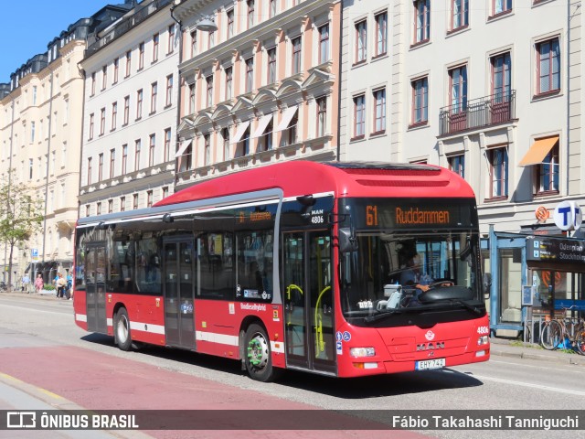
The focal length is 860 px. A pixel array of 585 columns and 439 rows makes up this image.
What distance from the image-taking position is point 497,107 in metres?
29.4

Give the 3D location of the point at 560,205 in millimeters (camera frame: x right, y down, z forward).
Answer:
(6977, -368, 22484)

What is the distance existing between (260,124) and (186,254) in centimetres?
2614

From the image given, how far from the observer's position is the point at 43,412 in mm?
9453

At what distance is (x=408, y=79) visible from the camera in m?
33.7

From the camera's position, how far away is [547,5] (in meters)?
27.9

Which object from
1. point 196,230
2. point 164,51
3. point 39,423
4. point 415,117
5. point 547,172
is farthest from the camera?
point 164,51

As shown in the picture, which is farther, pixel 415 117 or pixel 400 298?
pixel 415 117

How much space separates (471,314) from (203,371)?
5.09m

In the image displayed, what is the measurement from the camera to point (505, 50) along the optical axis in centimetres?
2927

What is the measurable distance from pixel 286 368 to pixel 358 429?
3.50m

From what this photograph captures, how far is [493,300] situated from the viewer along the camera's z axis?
2344cm

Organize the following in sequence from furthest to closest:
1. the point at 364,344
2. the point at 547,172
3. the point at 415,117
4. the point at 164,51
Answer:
the point at 164,51 → the point at 415,117 → the point at 547,172 → the point at 364,344

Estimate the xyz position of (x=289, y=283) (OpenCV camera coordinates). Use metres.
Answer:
(-0.05, 0.91, 12.38)

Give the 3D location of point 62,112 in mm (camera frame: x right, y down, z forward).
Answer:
(-18879, -8745, 71000)

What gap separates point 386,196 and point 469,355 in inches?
98.0

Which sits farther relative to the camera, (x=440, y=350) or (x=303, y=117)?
(x=303, y=117)

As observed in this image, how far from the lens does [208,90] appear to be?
47562mm

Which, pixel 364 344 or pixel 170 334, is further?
pixel 170 334

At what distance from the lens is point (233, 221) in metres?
14.1

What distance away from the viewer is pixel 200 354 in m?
18.4

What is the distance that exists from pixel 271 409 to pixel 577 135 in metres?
19.1

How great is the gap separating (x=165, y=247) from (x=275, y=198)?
4314mm
